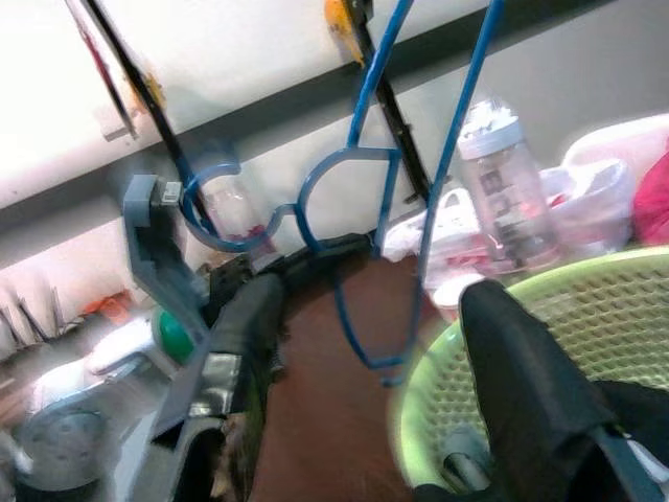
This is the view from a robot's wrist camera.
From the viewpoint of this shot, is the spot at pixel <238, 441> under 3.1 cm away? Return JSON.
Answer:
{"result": false}
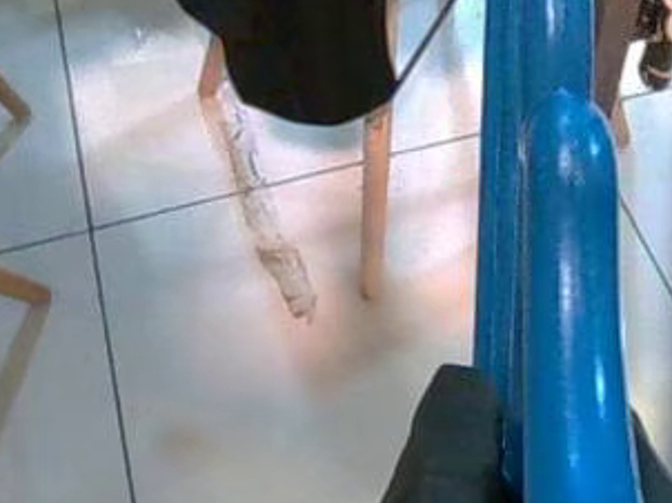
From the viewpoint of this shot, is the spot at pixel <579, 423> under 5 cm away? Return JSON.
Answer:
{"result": false}
